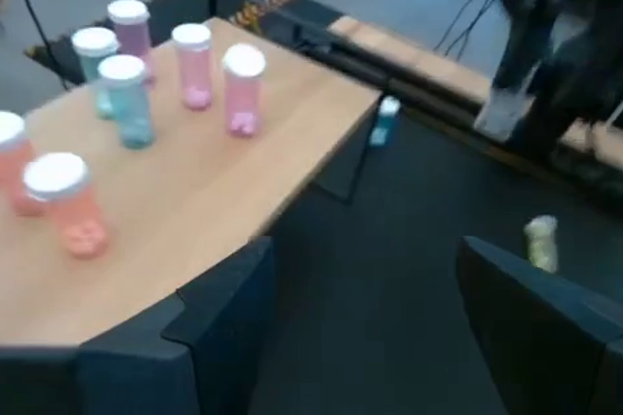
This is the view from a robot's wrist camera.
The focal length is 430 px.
Please tell me how far I should go up or down in the gripper frame to center on the pink medicine bottle at (244, 61).
A) 3 cm down
B) 3 cm up
B
Need the left-right offset of the pink medicine bottle at (244, 61) wrt the fingertips.
A) 6 cm to the right
B) 6 cm to the left
B
In the image from the wrist camera, what shift lines the gripper up on the pale blue bottle at (124, 73)?
A) 13 cm to the right, then 3 cm up
B) 13 cm to the left, then 3 cm down
C) 13 cm to the right, then 3 cm down
D) 13 cm to the left, then 3 cm up
D
If the hand keeps moving straight where it points, how far until the fingertips are level with the pink medicine bottle at (244, 61)?
A) 20 cm
B) 10 cm
A
Is the pale blue bottle at (124, 73) beyond where the jaws end up after a 8 cm advance along their pointing direction?
A) Yes
B) No
A
